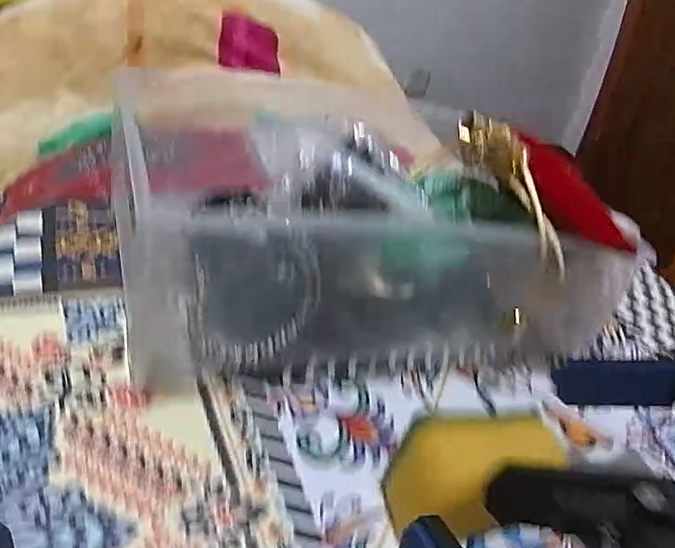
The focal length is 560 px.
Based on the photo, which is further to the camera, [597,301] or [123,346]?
[597,301]

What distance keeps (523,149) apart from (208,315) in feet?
0.51

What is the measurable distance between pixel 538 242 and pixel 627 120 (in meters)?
2.16

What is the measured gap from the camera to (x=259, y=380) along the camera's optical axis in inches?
8.49

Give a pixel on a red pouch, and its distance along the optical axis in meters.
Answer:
(582, 198), 0.247 meters

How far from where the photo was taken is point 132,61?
597 mm

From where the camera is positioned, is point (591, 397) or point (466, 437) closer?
point (466, 437)

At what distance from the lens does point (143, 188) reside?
163 millimetres

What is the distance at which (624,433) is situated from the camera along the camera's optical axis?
25.6cm

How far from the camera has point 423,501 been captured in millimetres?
162

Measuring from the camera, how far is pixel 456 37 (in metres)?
1.78

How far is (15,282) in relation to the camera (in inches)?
8.83

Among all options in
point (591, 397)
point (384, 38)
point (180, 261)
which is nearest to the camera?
point (180, 261)

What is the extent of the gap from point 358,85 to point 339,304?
2.053ft

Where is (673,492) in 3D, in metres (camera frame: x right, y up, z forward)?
(0.083, -0.045, 0.107)

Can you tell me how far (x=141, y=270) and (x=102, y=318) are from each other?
74 millimetres

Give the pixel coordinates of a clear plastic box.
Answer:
(352, 243)

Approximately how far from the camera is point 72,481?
0.15 m

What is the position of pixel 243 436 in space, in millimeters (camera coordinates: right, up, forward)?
(-33, -58, 191)
